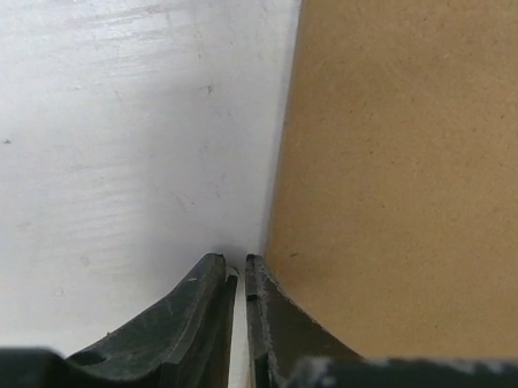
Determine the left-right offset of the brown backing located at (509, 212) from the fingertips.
Right 0.081 m.
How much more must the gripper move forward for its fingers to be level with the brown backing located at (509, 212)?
0.012 m.
